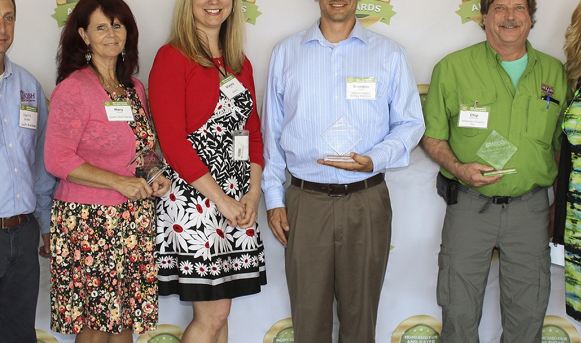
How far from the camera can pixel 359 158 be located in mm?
2233

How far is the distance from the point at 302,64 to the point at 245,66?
262 mm

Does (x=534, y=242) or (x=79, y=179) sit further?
(x=534, y=242)

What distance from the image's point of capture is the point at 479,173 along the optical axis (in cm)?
236

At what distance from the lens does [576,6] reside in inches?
101

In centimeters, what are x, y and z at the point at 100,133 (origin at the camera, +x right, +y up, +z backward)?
(-73, 15, -211)

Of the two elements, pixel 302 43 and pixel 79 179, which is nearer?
pixel 79 179

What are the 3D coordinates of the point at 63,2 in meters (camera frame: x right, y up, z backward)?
(-1.11, 0.83, -2.67)

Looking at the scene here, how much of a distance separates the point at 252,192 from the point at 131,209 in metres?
0.50

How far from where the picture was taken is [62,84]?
2.11 meters

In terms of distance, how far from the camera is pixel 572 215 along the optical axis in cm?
235

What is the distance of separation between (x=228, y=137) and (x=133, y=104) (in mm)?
407

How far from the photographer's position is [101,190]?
2.12 m

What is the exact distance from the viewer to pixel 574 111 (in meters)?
2.33

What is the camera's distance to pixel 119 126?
2144 mm

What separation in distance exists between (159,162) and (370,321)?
1.13 metres

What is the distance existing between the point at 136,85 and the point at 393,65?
1.11 metres

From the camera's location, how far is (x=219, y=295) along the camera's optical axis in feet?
7.32

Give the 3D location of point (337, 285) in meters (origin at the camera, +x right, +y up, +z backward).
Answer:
(0.21, -0.50, -2.44)

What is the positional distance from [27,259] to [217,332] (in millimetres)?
833
